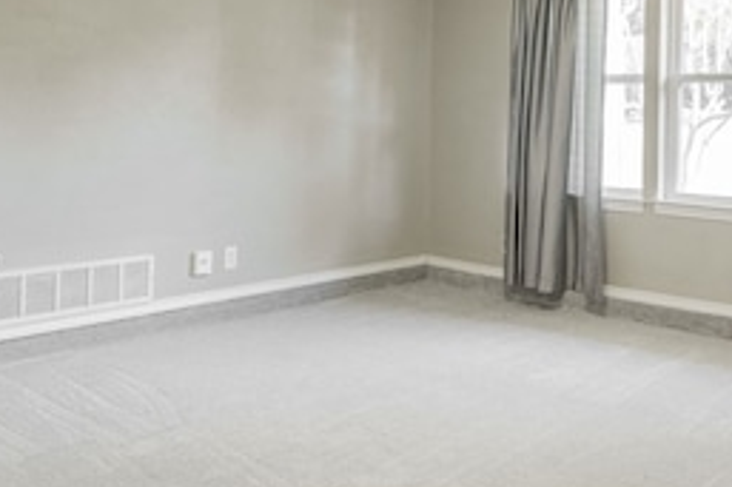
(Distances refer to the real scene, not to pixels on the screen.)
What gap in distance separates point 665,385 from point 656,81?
6.37 ft

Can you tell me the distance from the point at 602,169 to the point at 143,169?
2.64 meters

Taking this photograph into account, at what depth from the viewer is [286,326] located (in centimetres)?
511

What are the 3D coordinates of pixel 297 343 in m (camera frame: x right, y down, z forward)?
(-0.32, 0.49, 4.76)

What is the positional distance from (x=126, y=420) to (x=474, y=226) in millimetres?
2982

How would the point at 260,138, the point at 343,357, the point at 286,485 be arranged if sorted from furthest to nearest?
1. the point at 260,138
2. the point at 343,357
3. the point at 286,485

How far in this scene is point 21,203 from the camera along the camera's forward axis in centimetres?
442

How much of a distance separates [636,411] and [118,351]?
2.54m

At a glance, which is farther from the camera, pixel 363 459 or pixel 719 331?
pixel 719 331

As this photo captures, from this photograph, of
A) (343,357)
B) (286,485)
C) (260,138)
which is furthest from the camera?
(260,138)

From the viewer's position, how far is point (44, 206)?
4497 millimetres

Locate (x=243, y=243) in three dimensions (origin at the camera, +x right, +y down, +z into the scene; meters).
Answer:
(-0.69, -0.03, 5.32)

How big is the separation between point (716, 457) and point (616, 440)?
0.38 metres

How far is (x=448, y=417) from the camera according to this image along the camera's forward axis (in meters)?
3.65

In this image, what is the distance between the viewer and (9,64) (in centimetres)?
427

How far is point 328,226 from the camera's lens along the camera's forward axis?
5748 mm

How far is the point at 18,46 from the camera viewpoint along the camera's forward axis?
14.1 feet

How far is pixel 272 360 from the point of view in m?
4.46

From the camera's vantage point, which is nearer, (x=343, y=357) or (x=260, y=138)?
(x=343, y=357)

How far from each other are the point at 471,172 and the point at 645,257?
4.75 feet

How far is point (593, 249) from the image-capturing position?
5.20m

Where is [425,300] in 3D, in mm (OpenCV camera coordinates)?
(419, 352, 5749)

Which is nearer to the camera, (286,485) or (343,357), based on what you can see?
(286,485)
